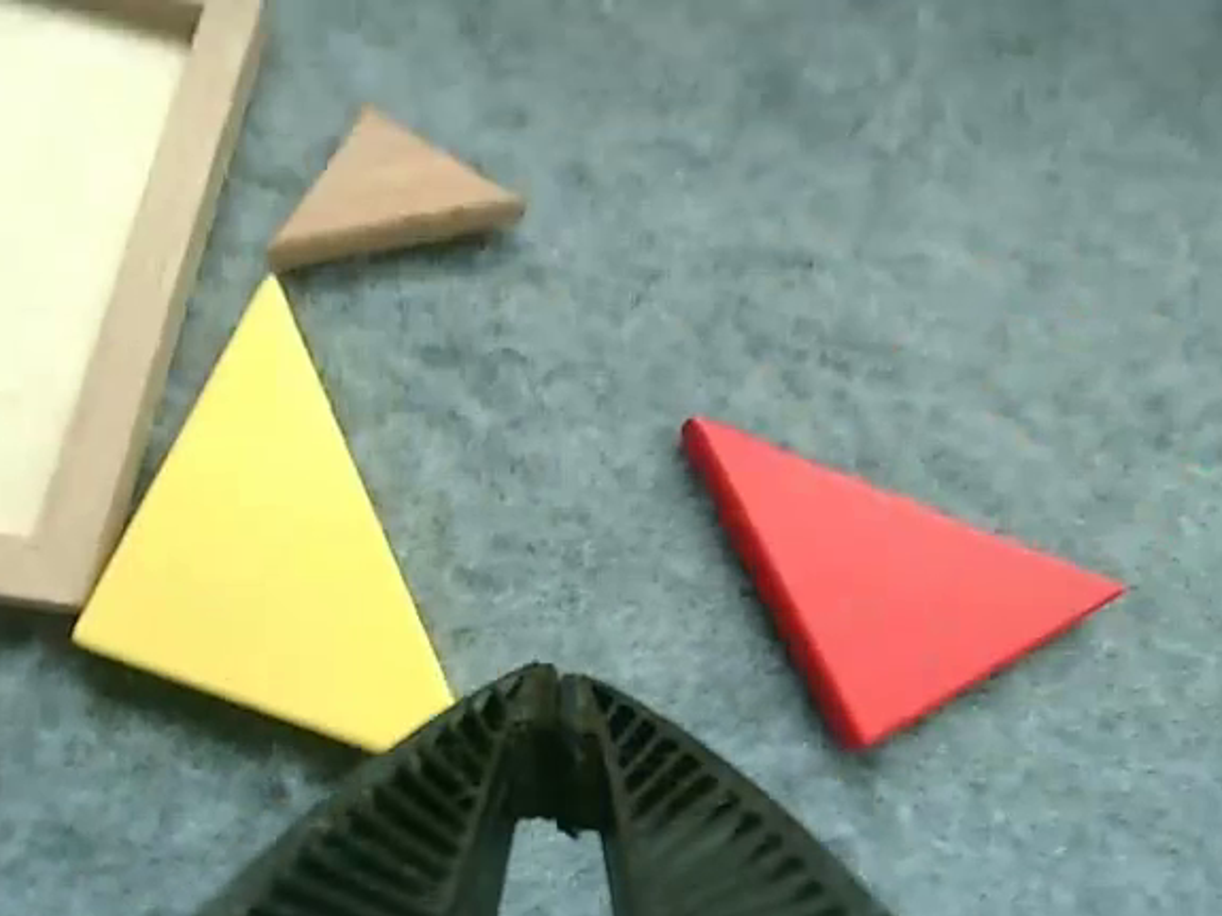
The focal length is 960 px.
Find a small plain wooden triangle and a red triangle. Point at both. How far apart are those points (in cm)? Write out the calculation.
Small plain wooden triangle: pixel (389, 192), depth ≈ 17.5 cm
Red triangle: pixel (900, 604), depth ≈ 17.7 cm
Difference across the image ≈ 12.0 cm
Depth difference = 17.7 − 17.5 = 0.2 cm
Distance = √(difference across the image² + depth difference²) = √(12.0² + 0.2²) = 12.0 cm
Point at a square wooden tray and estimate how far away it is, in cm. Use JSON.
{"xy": [81, 117], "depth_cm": 17.3}
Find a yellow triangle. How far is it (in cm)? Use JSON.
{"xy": [251, 585], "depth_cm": 15.2}
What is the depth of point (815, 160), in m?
0.21
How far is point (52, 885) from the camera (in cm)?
14.3
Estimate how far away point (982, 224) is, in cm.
22.0
